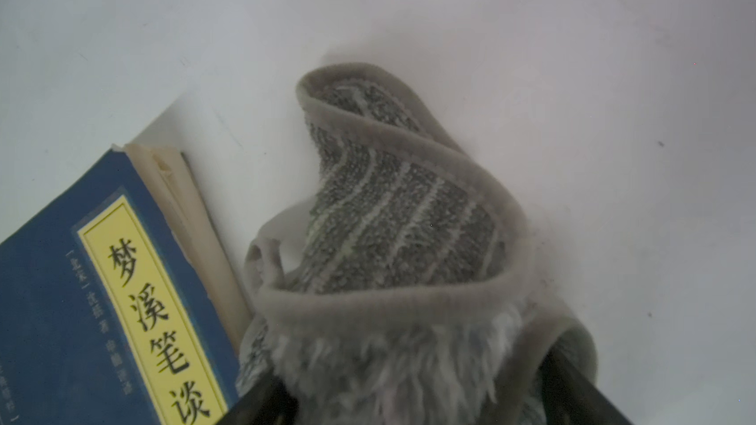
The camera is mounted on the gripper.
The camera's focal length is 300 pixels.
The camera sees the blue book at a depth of 11.5 centimetres.
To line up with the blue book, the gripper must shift left.
